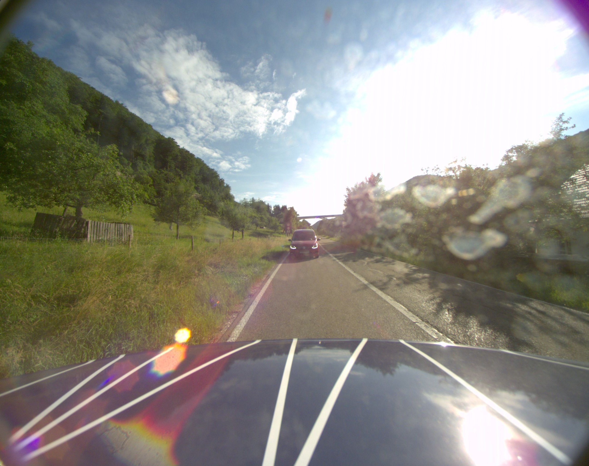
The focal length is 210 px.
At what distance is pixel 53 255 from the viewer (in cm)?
569

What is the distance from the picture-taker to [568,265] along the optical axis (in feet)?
21.5

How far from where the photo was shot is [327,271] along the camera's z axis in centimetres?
872

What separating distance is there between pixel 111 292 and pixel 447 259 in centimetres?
1150

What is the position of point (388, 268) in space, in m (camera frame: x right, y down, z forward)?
(4.02, 1.42, 9.00)

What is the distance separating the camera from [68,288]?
12.8ft

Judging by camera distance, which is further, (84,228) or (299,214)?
(299,214)

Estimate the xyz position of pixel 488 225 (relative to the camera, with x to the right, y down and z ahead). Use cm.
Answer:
(815, -41, 873)

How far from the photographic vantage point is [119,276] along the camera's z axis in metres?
5.44

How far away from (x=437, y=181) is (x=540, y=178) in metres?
4.98

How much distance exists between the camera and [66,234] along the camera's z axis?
27.1ft

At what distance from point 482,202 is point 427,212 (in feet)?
25.9

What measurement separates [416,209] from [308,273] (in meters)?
14.7

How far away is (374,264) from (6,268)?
11499mm

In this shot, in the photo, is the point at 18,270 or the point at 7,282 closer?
the point at 7,282

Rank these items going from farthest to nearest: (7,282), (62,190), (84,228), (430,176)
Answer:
(430,176), (62,190), (84,228), (7,282)

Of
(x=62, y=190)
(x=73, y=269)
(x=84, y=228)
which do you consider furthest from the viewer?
(x=62, y=190)

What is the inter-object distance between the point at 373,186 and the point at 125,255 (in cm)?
2548

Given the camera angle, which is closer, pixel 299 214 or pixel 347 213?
pixel 347 213

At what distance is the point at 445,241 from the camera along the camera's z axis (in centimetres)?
1012

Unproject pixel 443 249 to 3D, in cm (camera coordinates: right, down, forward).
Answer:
(683, 64, 957)

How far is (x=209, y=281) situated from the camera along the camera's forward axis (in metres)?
6.58

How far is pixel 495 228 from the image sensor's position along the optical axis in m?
8.62
